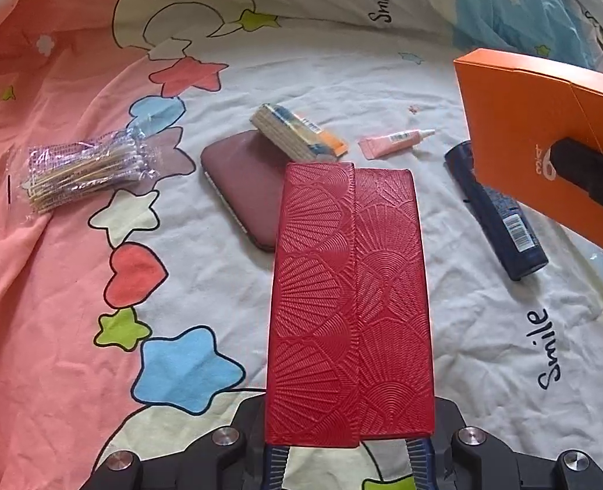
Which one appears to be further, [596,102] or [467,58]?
[467,58]

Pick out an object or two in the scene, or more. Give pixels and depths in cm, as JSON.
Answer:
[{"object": "maroon case", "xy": [243, 187], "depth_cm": 25.4}, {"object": "red embossed case", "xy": [349, 299], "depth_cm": 7.2}, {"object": "dark blue tube", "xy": [500, 217], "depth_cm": 26.6}, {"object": "pink tube", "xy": [394, 141], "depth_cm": 30.9}, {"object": "tissue pack", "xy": [297, 129], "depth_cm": 25.8}]

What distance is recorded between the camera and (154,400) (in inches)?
7.42

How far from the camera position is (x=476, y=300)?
9.78 inches

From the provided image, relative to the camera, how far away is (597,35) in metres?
0.44

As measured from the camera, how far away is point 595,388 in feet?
0.73

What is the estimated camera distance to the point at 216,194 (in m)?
0.27

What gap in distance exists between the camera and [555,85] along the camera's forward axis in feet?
0.33

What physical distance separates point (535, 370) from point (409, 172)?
0.24 m

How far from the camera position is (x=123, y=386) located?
0.619 feet

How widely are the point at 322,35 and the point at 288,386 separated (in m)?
0.46

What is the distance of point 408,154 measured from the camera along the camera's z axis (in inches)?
12.41

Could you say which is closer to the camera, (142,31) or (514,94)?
(514,94)

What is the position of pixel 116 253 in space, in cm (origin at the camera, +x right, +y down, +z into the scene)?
(-13.2, 0.4, 23.1)

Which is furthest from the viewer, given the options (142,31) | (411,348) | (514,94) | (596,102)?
(142,31)

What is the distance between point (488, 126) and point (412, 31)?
1.315 feet

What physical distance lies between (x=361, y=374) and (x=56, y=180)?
27.1cm

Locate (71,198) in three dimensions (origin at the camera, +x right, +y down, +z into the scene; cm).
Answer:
(-17.8, -3.9, 23.4)
